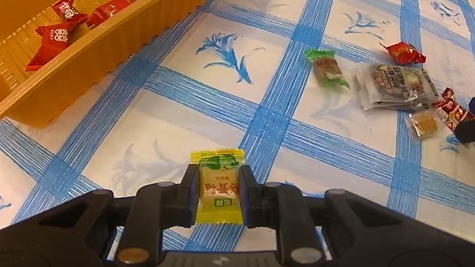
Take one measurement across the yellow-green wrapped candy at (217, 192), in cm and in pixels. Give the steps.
Real size ≈ 4.0 cm
Edge pixels: (217, 149), (217, 224)
Size in the image = 224 − 149 = 75 px
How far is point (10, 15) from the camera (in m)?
0.272
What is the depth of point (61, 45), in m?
0.241
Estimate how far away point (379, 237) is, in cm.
6.1
